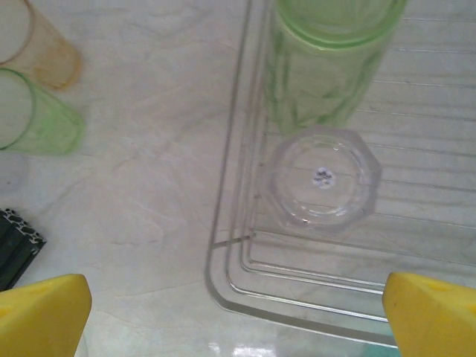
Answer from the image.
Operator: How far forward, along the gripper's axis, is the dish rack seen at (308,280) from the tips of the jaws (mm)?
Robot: roughly 137 mm
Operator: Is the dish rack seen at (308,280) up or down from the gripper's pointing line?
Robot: down
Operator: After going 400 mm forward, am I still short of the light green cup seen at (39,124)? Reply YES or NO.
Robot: NO
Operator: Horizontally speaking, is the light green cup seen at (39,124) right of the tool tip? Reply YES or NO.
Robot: NO
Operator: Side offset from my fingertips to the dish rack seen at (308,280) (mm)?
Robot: right by 70 mm
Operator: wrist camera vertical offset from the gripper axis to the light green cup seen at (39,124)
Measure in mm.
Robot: up by 5 mm
